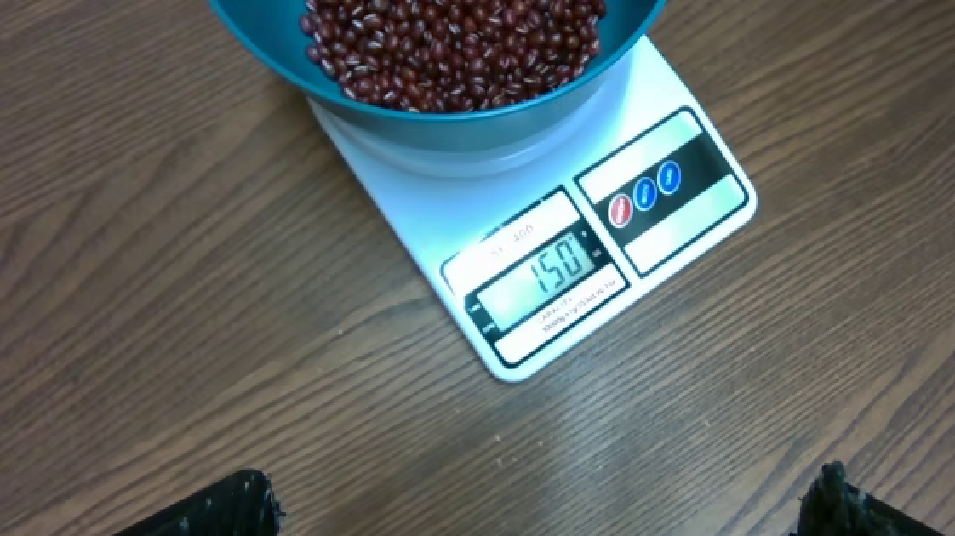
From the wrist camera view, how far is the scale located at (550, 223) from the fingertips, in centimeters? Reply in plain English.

The straight-line distance between the gripper tips and the scale located at (550, 223) is 16.9 centimeters.

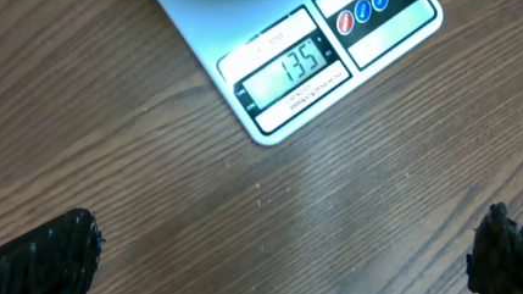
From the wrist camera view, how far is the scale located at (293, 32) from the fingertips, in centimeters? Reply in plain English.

The straight-line distance between the gripper tips and the scale located at (293, 32) is 16.9 centimeters.

